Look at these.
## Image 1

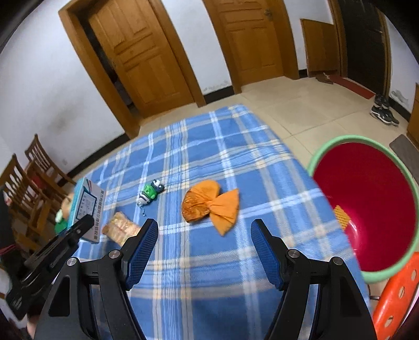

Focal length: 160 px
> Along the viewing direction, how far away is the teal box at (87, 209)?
183 millimetres
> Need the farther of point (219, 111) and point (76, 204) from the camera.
Point (219, 111)
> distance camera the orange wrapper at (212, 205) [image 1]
185 millimetres
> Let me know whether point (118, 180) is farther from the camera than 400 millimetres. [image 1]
Nope
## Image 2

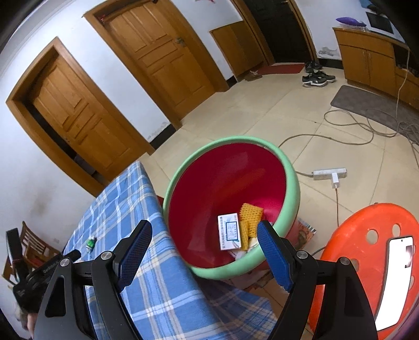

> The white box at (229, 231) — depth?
374 millimetres
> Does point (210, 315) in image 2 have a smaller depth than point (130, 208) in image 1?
Yep
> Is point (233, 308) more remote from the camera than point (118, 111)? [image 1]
Nope
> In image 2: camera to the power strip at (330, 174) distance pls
605 millimetres
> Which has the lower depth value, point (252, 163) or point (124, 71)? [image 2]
Point (252, 163)
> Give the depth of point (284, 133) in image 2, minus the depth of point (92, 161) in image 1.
-824 millimetres
